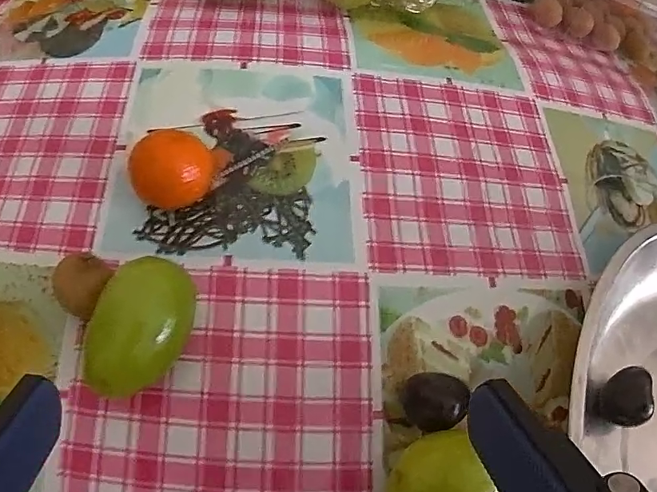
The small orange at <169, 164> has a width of 37 millimetres.
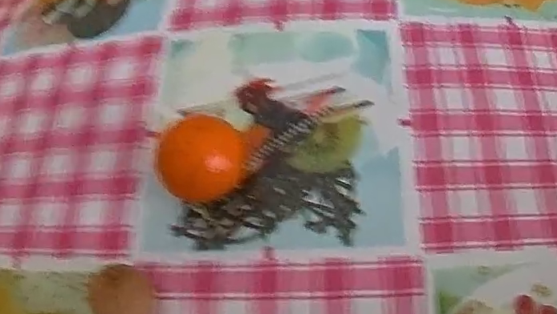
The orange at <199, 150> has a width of 36 millimetres.
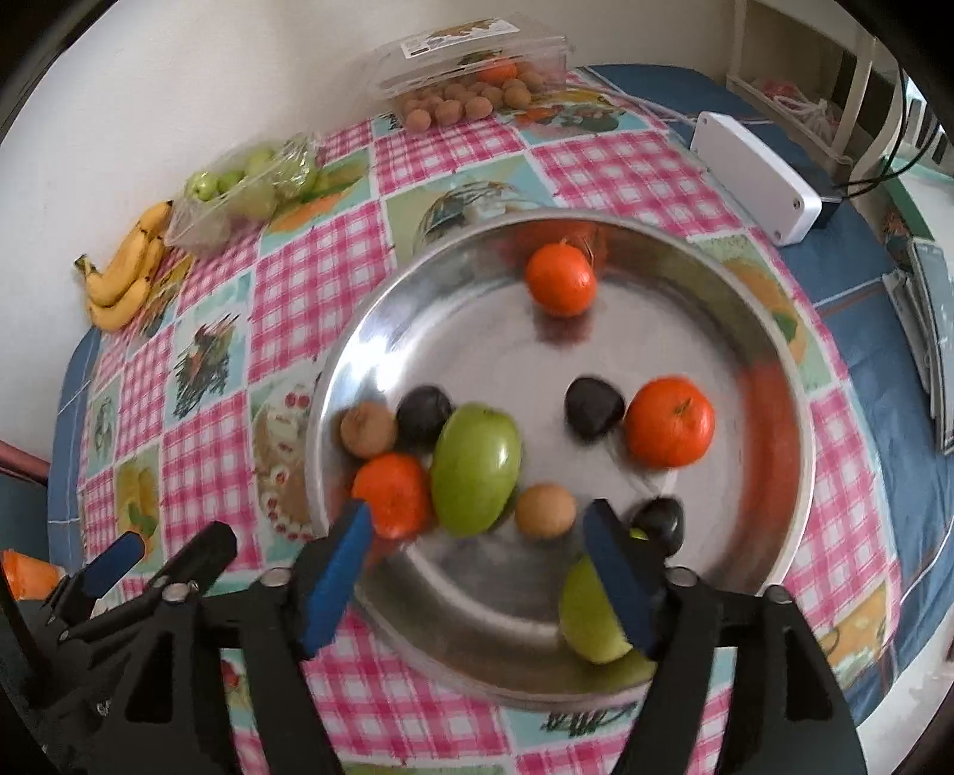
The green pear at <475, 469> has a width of 35 millimetres.
